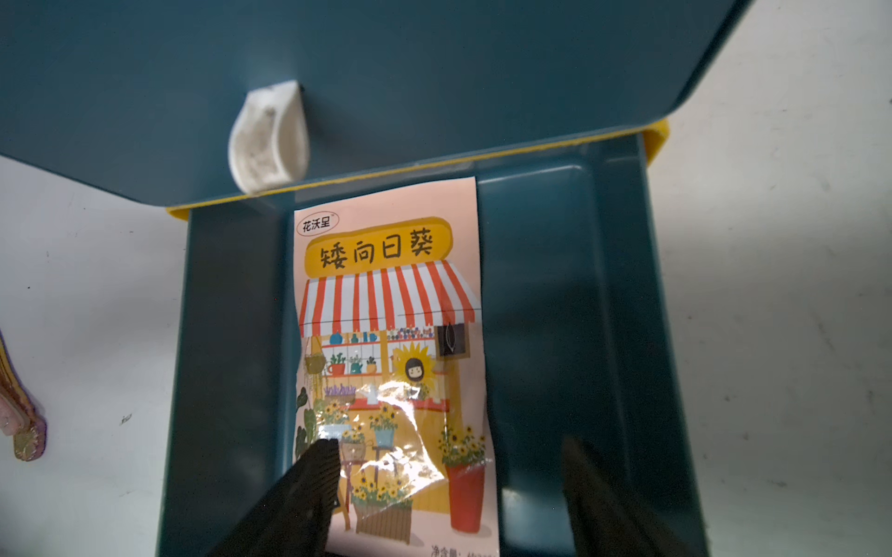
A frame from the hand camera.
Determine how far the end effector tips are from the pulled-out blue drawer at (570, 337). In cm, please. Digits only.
8.4

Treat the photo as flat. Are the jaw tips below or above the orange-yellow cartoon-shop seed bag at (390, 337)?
below

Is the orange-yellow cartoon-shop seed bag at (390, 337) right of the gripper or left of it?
left

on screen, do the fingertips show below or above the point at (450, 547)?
above

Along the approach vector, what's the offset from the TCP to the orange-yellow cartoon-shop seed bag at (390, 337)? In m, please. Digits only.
0.072

